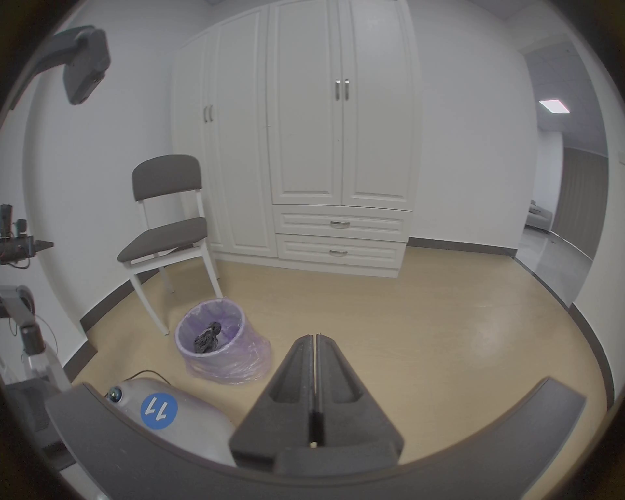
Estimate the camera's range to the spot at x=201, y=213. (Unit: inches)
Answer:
33.1 in.
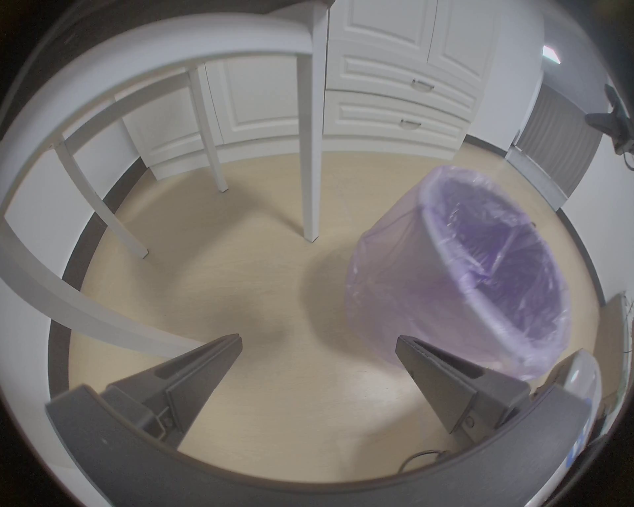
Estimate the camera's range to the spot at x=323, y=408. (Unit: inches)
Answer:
8.7 in.
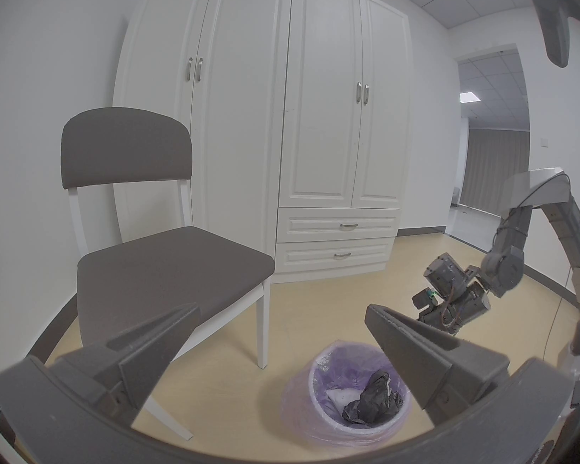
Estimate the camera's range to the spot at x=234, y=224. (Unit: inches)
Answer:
33.1 in.
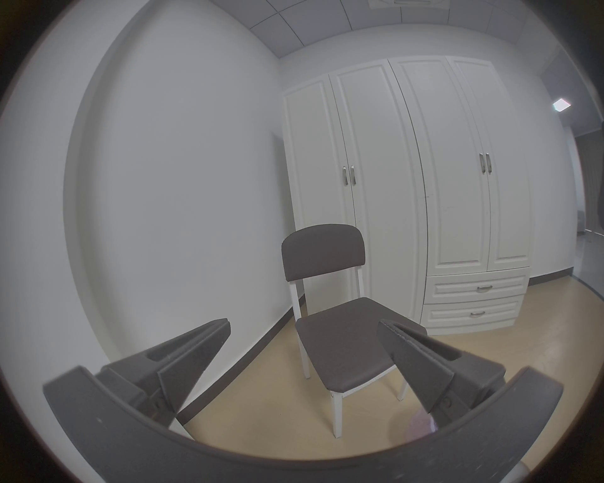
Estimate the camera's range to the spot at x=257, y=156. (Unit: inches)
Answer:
42.4 in.
